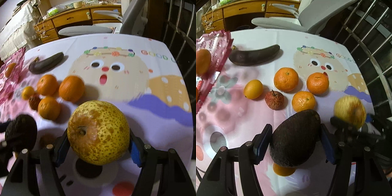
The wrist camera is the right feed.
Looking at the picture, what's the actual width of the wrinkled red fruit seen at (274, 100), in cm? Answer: 3.4 cm
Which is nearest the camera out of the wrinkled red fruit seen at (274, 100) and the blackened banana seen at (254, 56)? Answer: The wrinkled red fruit
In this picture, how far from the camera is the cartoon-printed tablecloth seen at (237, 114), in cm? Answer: 14.4 cm
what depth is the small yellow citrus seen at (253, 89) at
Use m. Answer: 0.141 m
